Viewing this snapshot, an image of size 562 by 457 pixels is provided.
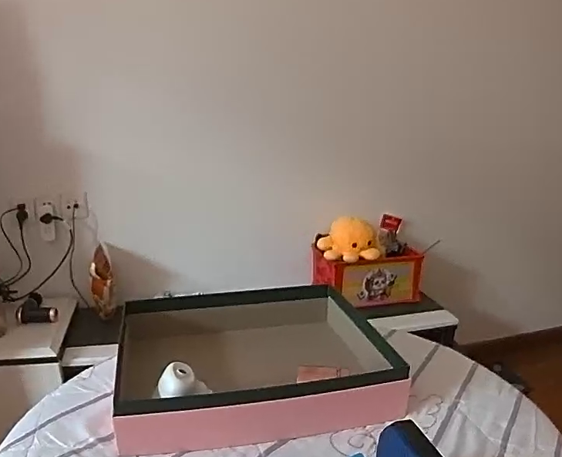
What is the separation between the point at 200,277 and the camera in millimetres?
1519

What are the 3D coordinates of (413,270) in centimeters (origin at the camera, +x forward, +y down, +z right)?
(148.4, 12.3, 42.9)

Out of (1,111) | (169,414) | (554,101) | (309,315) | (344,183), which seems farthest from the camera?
(554,101)

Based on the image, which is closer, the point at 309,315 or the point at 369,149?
the point at 309,315

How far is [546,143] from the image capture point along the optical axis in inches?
70.66

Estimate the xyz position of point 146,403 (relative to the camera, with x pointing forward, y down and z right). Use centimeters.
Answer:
(36.5, 14.6, -10.9)

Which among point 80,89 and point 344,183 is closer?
point 80,89

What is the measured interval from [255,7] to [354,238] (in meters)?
0.779

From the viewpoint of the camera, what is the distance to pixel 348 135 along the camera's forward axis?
61.27 inches

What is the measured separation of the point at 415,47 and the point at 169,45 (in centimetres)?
84.2

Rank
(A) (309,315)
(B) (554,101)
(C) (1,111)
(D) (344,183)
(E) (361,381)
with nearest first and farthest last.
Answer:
(E) (361,381), (A) (309,315), (C) (1,111), (D) (344,183), (B) (554,101)

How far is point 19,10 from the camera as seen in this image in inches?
47.27

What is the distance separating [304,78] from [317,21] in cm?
20.5

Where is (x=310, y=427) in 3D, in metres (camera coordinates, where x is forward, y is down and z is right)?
(0.408, 0.179, 0.032)

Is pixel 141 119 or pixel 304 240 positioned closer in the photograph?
pixel 141 119

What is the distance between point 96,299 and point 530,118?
1.790m

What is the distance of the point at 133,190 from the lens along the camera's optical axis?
1.406m

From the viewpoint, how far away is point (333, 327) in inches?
24.49

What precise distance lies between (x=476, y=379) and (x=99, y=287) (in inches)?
44.88

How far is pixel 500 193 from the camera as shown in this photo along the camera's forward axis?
5.796 ft

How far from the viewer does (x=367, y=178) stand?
5.257 feet

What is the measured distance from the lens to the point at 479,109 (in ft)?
5.485

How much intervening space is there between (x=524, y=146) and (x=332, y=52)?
2.953 feet
